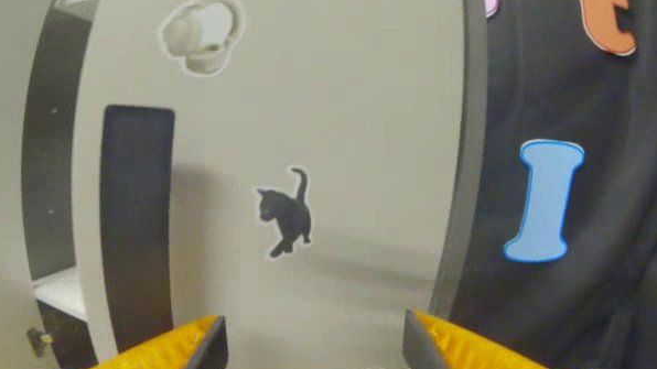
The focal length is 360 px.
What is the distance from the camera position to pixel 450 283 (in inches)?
10.72

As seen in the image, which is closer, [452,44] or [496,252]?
[452,44]

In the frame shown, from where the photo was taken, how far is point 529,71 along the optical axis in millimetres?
666

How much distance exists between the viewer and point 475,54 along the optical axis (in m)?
0.250

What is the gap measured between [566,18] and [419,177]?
2.545ft

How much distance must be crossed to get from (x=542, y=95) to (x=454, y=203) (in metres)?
0.609

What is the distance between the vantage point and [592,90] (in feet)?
2.048

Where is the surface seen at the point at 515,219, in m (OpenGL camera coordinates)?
(0.426, -0.094, -0.720)

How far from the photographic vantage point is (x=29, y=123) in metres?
0.327

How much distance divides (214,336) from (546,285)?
0.853 metres

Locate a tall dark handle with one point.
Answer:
(136, 221)

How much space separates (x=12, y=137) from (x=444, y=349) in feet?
1.593

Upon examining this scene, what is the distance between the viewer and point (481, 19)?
249 millimetres

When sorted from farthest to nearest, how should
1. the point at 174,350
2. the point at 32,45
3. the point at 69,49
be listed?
the point at 69,49
the point at 32,45
the point at 174,350

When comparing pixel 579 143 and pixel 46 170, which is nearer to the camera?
pixel 46 170

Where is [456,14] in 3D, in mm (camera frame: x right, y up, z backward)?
(106, 154, -240)

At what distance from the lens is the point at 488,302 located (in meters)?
0.758

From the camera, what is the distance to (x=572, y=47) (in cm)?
62.4
